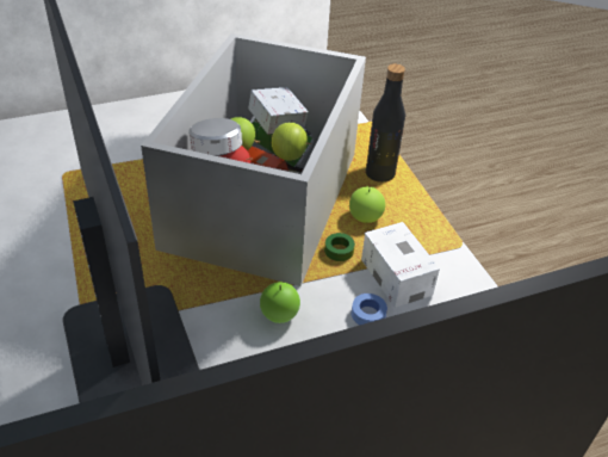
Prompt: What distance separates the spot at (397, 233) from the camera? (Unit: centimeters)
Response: 114.2

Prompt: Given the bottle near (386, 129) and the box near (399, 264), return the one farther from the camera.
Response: bottle

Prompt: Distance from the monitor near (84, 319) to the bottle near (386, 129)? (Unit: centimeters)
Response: 61.8

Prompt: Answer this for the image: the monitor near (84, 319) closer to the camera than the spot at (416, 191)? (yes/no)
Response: Yes

